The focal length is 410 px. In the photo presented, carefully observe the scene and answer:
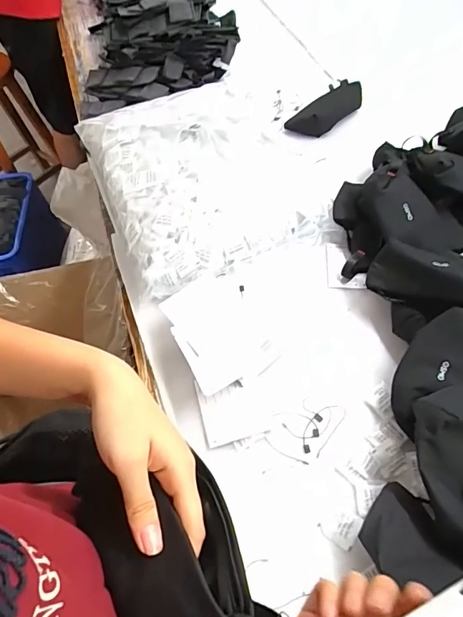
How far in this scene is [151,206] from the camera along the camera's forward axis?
0.663m

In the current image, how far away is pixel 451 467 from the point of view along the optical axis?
0.458 m

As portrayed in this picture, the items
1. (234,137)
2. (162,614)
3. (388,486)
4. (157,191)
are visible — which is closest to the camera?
(162,614)

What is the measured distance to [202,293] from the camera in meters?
0.615

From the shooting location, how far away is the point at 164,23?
90.1cm

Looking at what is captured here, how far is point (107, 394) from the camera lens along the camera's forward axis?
0.285 meters

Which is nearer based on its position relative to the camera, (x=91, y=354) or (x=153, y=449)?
(x=153, y=449)

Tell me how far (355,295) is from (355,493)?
11.65 inches

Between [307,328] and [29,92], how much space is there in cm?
142.3

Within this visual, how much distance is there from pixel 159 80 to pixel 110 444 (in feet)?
2.901

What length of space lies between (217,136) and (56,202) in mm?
736

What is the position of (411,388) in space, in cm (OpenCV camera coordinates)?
(23.1, 10.2, 52.6)

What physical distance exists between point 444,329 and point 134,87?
2.711 ft

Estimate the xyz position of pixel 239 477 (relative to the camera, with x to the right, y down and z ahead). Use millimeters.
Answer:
(10, 212, 518)

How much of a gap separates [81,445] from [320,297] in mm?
413

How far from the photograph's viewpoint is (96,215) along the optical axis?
1325 millimetres

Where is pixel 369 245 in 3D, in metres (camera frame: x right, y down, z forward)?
(0.237, -0.109, 0.698)

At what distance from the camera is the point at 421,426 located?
459 millimetres

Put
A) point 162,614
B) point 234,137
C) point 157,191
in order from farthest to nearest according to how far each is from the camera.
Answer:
1. point 234,137
2. point 157,191
3. point 162,614

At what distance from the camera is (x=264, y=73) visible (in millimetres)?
1008

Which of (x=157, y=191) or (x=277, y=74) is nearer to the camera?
(x=157, y=191)

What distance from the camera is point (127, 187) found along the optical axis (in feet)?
2.281
